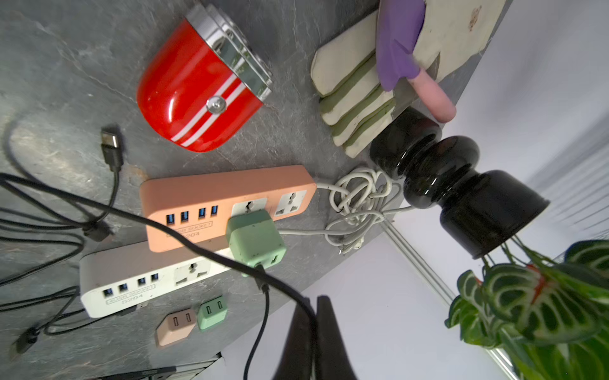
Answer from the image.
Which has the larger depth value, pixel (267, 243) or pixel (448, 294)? pixel (448, 294)
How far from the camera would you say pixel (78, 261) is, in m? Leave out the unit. 0.172
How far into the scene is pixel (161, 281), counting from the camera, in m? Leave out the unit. 0.199
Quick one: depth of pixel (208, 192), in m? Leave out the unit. 0.172
